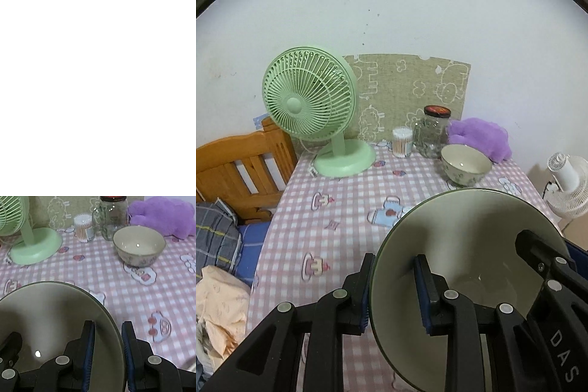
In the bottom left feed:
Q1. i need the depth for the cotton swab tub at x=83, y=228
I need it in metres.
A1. I'd estimate 0.47 metres.

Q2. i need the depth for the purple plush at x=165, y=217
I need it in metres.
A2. I'd estimate 0.45 metres.

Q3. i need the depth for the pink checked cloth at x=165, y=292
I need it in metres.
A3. I'd estimate 0.37 metres.

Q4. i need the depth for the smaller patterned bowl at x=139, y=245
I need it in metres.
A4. I'd estimate 0.44 metres.

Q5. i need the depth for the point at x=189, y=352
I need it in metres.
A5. I'd estimate 0.28 metres.

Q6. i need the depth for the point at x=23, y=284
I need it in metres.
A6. I'd estimate 0.42 metres.

